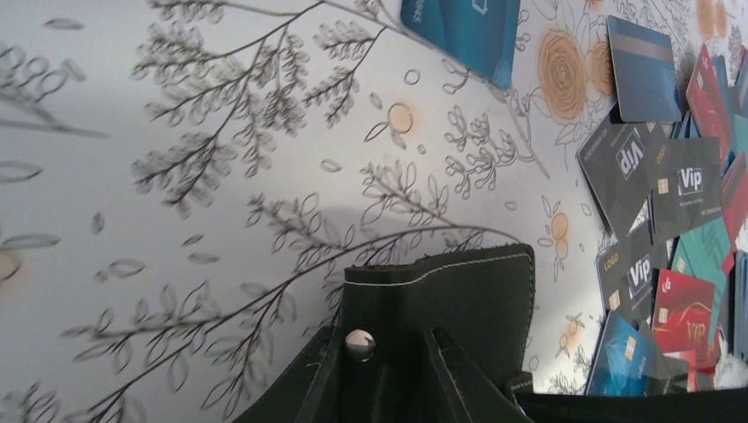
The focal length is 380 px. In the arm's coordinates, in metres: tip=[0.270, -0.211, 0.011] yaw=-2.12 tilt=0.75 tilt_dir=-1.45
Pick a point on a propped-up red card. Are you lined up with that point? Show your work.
Propped-up red card: pixel (702, 92)
Going straight down, the gripper lands at: (382, 348)
Offset right in the picture ≈ 0.270 m
Offset up in the picture ≈ 0.110 m
Picture right, in the arm's axes = (cos(yaw), sin(yaw)) = (cos(-2.12), sin(-2.12)) = (-0.522, -0.853)
Picture up, in the arm's axes = (-sin(yaw), cos(yaw)) = (0.853, -0.522)
Move = offset right × picture right + offset up × picture up = 0.270 × (-0.522, -0.853) + 0.110 × (0.853, -0.522) = (-0.047, -0.288) m
Target = tip + move = (0.270, -0.211) + (-0.047, -0.288) = (0.223, -0.499) m
Length of the move = √((-0.047)² + (-0.288)²) = 0.292 m
Lined up (within 0.02 m)? 0.292 ≥ 0.02, so no
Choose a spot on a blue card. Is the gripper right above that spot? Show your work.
Blue card: pixel (639, 44)
Going straight down, the gripper lands at: (382, 348)
Offset right in the picture ≈ 0.182 m
Offset up in the picture ≈ 0.123 m
Picture right, in the arm's axes = (cos(yaw), sin(yaw)) = (cos(-2.12), sin(-2.12)) = (-0.522, -0.853)
Picture up, in the arm's axes = (-sin(yaw), cos(yaw)) = (0.853, -0.522)
Move = offset right × picture right + offset up × picture up = 0.182 × (-0.522, -0.853) + 0.123 × (0.853, -0.522) = (0.010, -0.219) m
Target = tip + move = (0.270, -0.211) + (0.010, -0.219) = (0.280, -0.430) m
Length of the move = √(0.010² + (-0.219)²) = 0.219 m
Lined up (within 0.02 m)? 0.219 ≥ 0.02, so no
